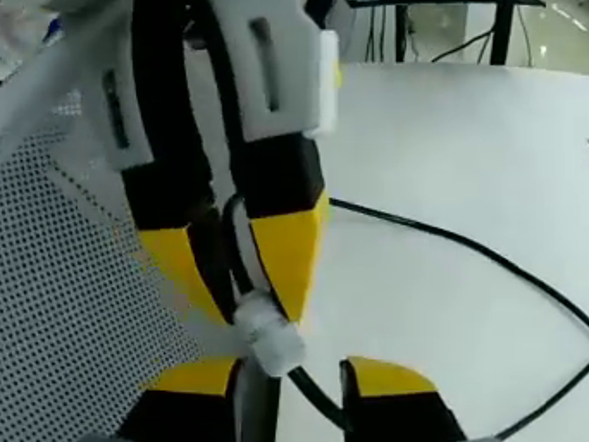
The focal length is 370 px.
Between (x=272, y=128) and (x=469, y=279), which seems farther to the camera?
(x=469, y=279)

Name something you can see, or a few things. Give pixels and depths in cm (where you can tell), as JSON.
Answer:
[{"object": "gland", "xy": [267, 339], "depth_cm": 11.7}, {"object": "cable", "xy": [527, 279]}]

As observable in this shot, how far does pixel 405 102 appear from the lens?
43.4 centimetres

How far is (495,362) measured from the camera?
0.229 meters

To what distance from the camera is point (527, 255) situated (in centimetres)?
27.9

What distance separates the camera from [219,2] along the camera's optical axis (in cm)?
8.0

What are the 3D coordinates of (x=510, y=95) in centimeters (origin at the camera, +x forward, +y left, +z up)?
(42.7, -30.6, 17.4)

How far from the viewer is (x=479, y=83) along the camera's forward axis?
0.451 metres

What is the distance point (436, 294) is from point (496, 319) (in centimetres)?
5.5

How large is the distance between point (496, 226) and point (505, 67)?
33.8 cm

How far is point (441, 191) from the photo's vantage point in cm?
33.7

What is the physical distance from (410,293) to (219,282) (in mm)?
196

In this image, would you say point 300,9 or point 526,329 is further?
point 526,329

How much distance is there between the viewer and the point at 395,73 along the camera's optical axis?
0.481 metres

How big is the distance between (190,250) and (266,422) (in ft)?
0.580

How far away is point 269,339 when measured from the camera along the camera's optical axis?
0.384 feet

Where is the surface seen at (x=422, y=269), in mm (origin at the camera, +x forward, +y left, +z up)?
(288, -106, -41)

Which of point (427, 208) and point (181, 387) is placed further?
point (427, 208)
